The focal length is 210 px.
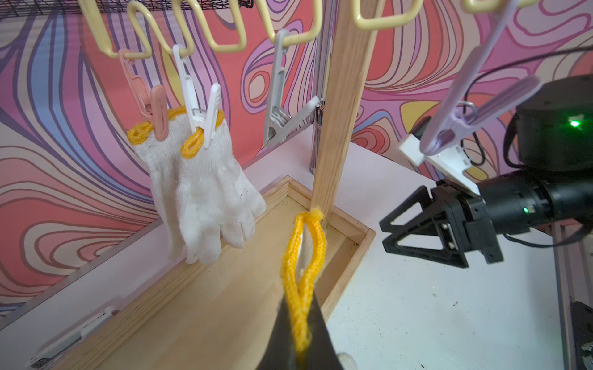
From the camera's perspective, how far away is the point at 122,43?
324 mm

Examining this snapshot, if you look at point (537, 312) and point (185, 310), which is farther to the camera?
point (537, 312)

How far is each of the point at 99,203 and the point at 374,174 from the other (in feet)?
2.08

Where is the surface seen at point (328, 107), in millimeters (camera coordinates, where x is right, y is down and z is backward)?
(44, -100, -299)

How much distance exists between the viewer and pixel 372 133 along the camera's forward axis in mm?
709

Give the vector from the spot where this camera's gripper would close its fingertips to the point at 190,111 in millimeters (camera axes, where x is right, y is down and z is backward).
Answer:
(-94, -108, -85)

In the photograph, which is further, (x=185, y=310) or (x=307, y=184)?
(x=307, y=184)

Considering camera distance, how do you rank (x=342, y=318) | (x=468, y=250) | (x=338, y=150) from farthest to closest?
(x=342, y=318), (x=338, y=150), (x=468, y=250)

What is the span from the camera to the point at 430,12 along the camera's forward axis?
469 mm

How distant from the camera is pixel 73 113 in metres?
0.32

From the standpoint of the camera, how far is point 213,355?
30.5cm

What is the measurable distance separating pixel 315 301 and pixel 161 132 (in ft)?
0.71

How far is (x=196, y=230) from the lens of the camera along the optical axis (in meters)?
0.25

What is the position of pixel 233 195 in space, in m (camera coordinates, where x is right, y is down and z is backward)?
(-0.082, 0.016, -0.264)

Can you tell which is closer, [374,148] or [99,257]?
[99,257]

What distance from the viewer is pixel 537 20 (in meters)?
0.38

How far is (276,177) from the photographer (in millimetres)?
578

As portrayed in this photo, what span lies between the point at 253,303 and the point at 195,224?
0.626 feet

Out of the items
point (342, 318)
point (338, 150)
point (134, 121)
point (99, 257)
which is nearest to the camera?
point (338, 150)

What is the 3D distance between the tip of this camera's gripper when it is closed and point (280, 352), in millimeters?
35

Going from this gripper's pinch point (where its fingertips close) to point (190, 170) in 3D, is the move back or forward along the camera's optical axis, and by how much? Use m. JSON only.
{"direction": "forward", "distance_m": 0.109}

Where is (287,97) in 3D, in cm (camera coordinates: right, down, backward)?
(-3.5, -25.2, -66.0)

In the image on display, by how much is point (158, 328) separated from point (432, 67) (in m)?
0.76

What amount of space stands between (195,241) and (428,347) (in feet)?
1.26

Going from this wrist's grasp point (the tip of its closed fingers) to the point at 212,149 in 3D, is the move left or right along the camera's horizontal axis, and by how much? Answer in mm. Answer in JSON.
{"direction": "left", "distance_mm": 87}

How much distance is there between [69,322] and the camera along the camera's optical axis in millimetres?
329

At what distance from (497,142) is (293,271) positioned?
0.65 metres
